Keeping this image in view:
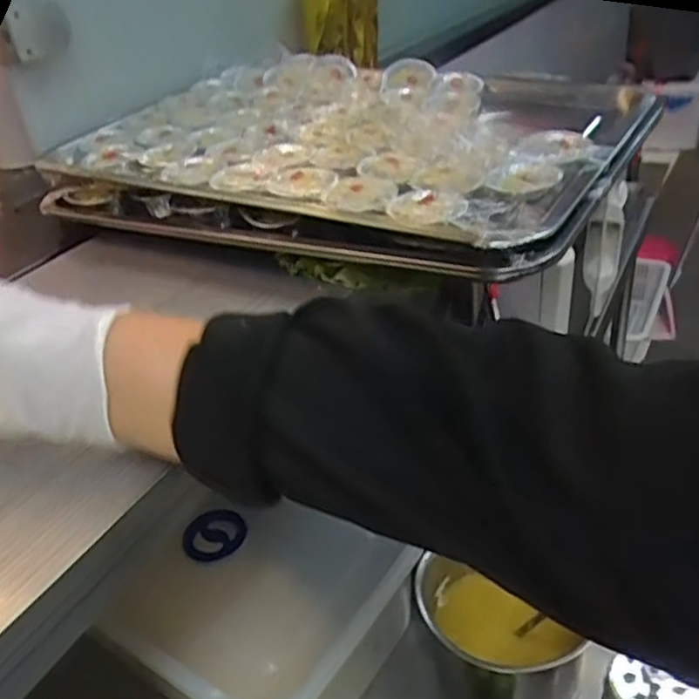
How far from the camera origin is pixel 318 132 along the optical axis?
63.6 cm

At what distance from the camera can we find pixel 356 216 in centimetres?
48.0

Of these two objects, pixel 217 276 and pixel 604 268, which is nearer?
pixel 217 276

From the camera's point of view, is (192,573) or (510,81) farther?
(510,81)

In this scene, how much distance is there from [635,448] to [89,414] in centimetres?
24.0

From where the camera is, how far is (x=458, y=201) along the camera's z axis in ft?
1.542

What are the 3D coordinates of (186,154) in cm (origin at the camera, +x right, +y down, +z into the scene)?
(-14.3, -17.1, 61.3)

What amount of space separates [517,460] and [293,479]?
10.1 centimetres

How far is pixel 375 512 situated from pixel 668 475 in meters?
0.126

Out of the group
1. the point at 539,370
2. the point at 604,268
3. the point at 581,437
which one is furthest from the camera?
the point at 604,268

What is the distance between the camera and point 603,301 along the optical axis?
3.617 feet

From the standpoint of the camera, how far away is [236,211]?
0.546 metres

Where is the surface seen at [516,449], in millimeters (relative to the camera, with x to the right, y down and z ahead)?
(62, 37, 259)

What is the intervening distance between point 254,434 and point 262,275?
0.821 ft

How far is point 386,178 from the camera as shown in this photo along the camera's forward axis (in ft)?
1.727

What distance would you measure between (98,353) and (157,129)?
428 mm

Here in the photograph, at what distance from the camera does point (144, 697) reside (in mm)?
571

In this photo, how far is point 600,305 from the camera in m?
1.107

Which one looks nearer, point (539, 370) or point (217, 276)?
point (539, 370)

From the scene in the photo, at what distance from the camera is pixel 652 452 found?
0.221m

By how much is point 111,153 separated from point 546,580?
54.7 cm

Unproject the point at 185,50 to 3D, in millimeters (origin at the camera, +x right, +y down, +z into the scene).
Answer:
(-203, -370, 863)

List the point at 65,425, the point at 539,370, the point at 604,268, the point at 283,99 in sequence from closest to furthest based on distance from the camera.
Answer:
the point at 539,370 < the point at 65,425 < the point at 283,99 < the point at 604,268
